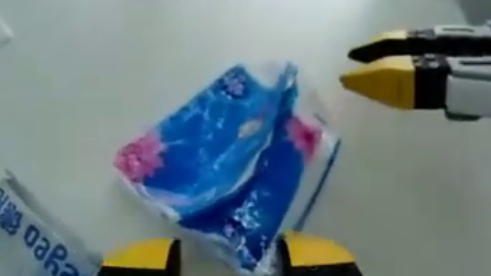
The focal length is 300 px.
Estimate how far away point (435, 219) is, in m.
0.197
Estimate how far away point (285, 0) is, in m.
0.372
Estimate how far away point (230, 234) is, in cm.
15.3
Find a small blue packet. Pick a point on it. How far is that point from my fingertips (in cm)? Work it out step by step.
Where the fingertips would meet: pixel (214, 228), depth ≈ 12.4 cm
Small blue packet: pixel (235, 166), depth ≈ 16.0 cm
Forward = object depth - fingertip depth = 16.0 - 12.4 = 3.6 cm
Right of the fingertips ≈ 1.1 cm
Down from the fingertips ≈ -2.2 cm
Total distance = sqrt(forward^2 + right^2 + down^2) = sqrt(3.6^2 + 1.1^2 + (-2.2)^2) = 4.4 cm
